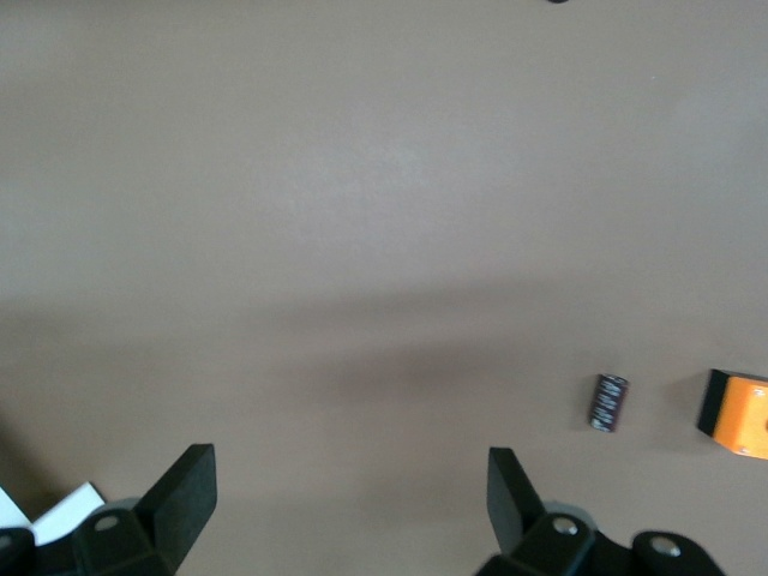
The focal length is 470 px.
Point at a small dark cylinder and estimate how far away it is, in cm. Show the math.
Pixel: (611, 401)
Endpoints: (600, 429), (614, 376)
Size in the image = √((614 − 600)² + (429 − 376)²) = 55 px
Physical size ≈ 6.4 cm
Distance from the camera = focal length × physical size ÷ size in the image = 470 × 6.4 ÷ 55 = 54.7 cm
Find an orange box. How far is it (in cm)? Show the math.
Pixel: (738, 414)
Endpoints: (730, 450), (743, 374)
Size in the image = √((743 − 730)² + (450 − 374)²) = 77 px
Physical size ≈ 8.3 cm
Distance from the camera = focal length × physical size ÷ size in the image = 470 × 8.3 ÷ 77 = 50.7 cm
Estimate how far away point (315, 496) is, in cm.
57.1
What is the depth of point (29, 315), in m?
0.546
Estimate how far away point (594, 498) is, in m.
0.568
